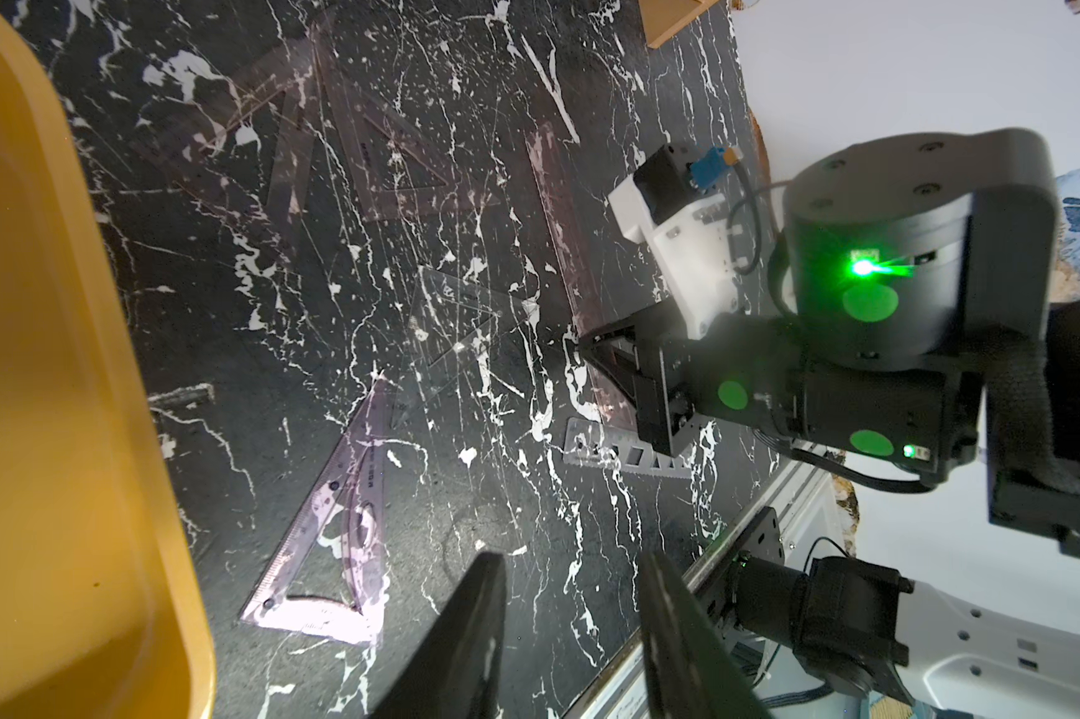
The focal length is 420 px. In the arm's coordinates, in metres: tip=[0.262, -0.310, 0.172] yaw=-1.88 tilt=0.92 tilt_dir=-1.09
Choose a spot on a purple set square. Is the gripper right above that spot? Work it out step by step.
Purple set square: pixel (330, 528)
Spot straight below the gripper: (364, 477)
Offset right in the picture: about -0.013 m
Offset up in the picture: about -0.021 m
Picture right, in the arm's axes = (cos(yaw), sin(yaw)) = (cos(-1.88), sin(-1.88)) = (-0.304, -0.953)
Picture up, in the arm's axes = (-sin(yaw), cos(yaw)) = (0.953, -0.304)
Move = offset right * picture right + offset up * picture up = -0.013 * (-0.304, -0.953) + (-0.021) * (0.953, -0.304) = (-0.016, 0.019) m
New position = tip + move = (0.262, -0.310) + (-0.016, 0.019) = (0.246, -0.291) m
Length of the move = sqrt((-0.016)^2 + 0.019^2) = 0.025 m
Lined up (within 0.02 m)? 0.025 >= 0.02, so no
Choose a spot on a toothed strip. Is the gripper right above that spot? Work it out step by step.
Toothed strip: pixel (614, 452)
Spot straight below the gripper: (364, 477)
Offset right in the picture: about 0.183 m
Offset up in the picture: about -0.005 m (measured in the arm's xy plane; from this camera angle, the point appears above the landing spot)
Picture right, in the arm's axes = (cos(yaw), sin(yaw)) = (cos(-1.88), sin(-1.88)) = (-0.304, -0.953)
Picture up, in the arm's axes = (-sin(yaw), cos(yaw)) = (0.953, -0.304)
Move = offset right * picture right + offset up * picture up = 0.183 * (-0.304, -0.953) + (-0.005) * (0.953, -0.304) = (-0.060, -0.173) m
New position = tip + move = (0.262, -0.310) + (-0.060, -0.173) = (0.202, -0.483) m
Length of the move = sqrt((-0.060)^2 + (-0.173)^2) = 0.183 m
Lined up (within 0.02 m)? 0.183 >= 0.02, so no
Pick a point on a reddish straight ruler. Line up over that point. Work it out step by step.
Reddish straight ruler: pixel (562, 220)
Spot straight below the gripper: (364, 477)
Offset right in the picture: about 0.131 m
Offset up in the picture: about 0.162 m
Picture right, in the arm's axes = (cos(yaw), sin(yaw)) = (cos(-1.88), sin(-1.88)) = (-0.304, -0.953)
Picture up, in the arm's axes = (-sin(yaw), cos(yaw)) = (0.953, -0.304)
Move = offset right * picture right + offset up * picture up = 0.131 * (-0.304, -0.953) + 0.162 * (0.953, -0.304) = (0.115, -0.174) m
New position = tip + move = (0.262, -0.310) + (0.115, -0.174) = (0.377, -0.484) m
Length of the move = sqrt(0.115^2 + (-0.174)^2) = 0.209 m
Lined up to begin with (within 0.02 m)? 0.209 >= 0.02, so no
